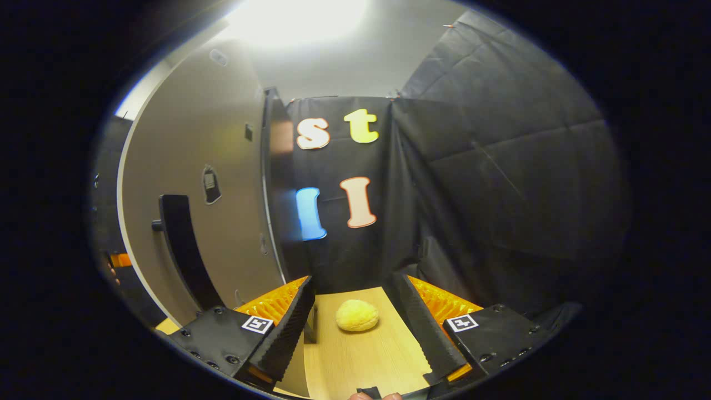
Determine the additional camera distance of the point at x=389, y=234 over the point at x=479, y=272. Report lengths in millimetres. 488
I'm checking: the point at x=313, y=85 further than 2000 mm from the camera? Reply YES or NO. NO
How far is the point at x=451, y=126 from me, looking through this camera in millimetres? 566
